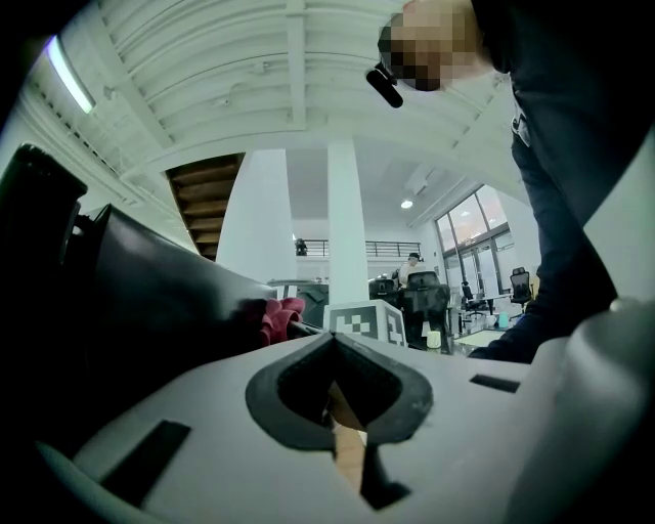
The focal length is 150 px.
Estimate the camera's range to pixel (279, 281). Report lengths in m. Return JSON.
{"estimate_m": 1.31}
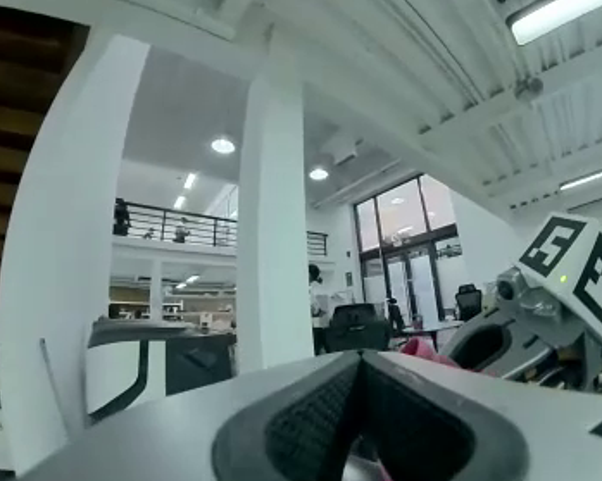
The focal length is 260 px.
Estimate the camera's range to pixel (242, 57). Report lengths in m. Return JSON.
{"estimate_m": 1.24}
